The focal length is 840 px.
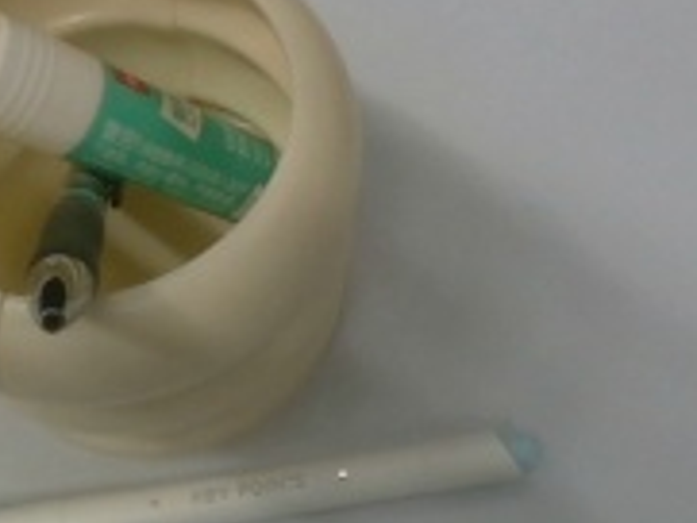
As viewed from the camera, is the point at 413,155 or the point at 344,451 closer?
the point at 344,451

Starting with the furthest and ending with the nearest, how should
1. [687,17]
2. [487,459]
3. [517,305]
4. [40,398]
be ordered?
1. [687,17]
2. [517,305]
3. [487,459]
4. [40,398]

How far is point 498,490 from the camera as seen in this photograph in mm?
226

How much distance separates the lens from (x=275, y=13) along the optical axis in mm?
161

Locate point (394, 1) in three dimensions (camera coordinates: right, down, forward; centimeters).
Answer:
(1.5, -8.9, 28.0)

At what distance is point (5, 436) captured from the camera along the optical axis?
0.224 meters

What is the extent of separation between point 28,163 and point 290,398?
0.094m

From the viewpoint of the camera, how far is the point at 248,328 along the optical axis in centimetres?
14.9

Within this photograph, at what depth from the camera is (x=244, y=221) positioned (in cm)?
14.3

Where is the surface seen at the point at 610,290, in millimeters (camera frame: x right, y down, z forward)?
(74, 8, 248)

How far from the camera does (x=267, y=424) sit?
0.750 ft

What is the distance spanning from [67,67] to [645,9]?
0.651ft

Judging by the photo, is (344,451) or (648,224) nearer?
(344,451)

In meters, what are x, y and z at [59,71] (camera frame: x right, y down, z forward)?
(-0.063, -0.041, 0.175)

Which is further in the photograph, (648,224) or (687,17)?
(687,17)

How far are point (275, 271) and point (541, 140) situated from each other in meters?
0.143

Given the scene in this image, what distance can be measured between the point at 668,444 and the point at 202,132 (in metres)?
0.147

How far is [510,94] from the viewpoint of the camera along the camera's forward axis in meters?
0.270

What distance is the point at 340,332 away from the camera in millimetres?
238

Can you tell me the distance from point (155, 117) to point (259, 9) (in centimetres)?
4.3

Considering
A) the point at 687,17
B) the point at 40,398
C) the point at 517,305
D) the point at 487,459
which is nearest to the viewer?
the point at 40,398

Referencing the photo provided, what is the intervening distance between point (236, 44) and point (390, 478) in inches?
4.49

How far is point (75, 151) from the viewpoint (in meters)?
0.185
